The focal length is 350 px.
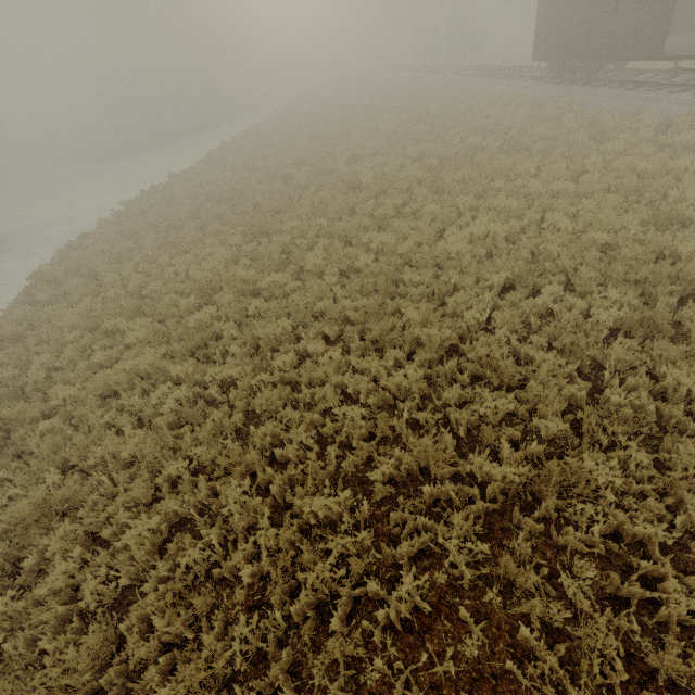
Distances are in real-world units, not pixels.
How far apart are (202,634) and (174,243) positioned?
1423cm

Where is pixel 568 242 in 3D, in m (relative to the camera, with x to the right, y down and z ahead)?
(5.08, -2.41, 7.98)

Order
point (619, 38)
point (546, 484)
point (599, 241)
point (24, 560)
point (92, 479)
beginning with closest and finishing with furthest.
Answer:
point (546, 484)
point (24, 560)
point (92, 479)
point (599, 241)
point (619, 38)

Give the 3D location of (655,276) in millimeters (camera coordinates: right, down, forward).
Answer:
(5655, -1306, 6383)

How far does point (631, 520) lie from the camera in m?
4.02

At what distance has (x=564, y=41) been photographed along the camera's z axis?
16172 millimetres

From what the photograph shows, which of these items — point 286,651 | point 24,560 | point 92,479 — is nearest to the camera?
point 286,651

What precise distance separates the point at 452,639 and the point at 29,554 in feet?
20.4

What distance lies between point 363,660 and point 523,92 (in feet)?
82.3

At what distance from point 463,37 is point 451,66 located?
526 centimetres

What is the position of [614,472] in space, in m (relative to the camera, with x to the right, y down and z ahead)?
(2.99, 1.41, 3.89)

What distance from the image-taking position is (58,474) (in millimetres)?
6273

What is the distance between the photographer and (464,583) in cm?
378

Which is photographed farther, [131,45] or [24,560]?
[131,45]

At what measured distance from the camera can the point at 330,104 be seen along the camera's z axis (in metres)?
33.4

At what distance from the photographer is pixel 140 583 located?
4781mm

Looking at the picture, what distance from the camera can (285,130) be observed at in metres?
28.5

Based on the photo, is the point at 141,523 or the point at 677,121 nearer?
the point at 141,523

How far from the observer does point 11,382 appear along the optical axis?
27.8 feet

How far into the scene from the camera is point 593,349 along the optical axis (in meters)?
5.80

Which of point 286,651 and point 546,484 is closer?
point 286,651

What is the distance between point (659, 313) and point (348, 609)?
682 centimetres
